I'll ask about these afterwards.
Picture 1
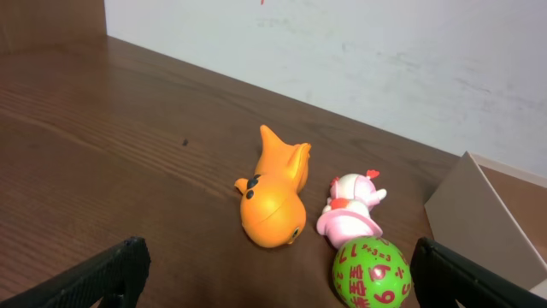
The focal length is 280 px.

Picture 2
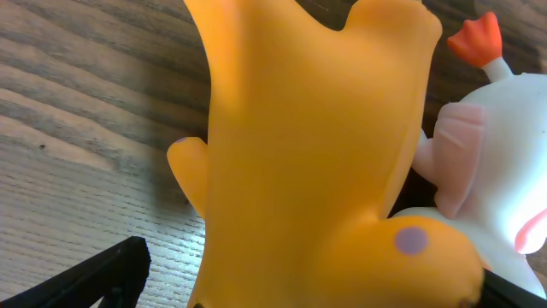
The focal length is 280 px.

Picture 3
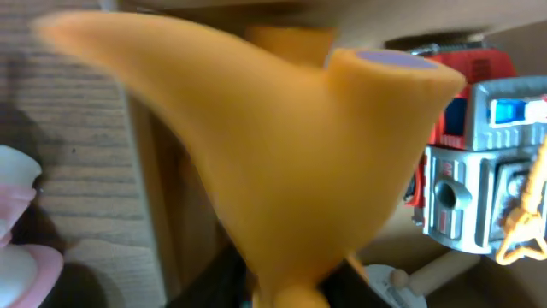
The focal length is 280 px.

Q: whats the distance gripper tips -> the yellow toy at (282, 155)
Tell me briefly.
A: Roughly 0.042 meters.
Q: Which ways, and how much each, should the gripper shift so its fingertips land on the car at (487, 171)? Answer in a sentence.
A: Go 0.090 meters right, 0.015 meters up and 0.031 meters forward.
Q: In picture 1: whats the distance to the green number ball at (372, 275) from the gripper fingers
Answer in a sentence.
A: That's about 0.160 meters.
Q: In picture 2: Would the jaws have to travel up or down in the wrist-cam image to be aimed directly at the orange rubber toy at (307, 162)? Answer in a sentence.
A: I'd say up.
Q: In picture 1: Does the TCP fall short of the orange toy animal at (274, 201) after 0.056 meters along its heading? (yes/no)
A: Yes.
